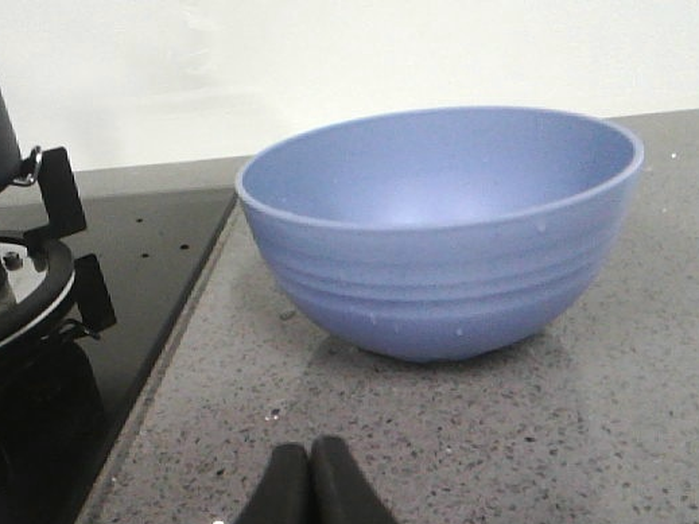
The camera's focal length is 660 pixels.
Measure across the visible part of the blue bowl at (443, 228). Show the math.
True size ≈ 12.2 cm
Edge pixels: (258, 248), (621, 220)
Size in pixels = √((621 - 258)² + (248 - 220)²) = 364 px
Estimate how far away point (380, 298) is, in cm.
21.0
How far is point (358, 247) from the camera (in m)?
0.200
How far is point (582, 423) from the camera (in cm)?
22.0
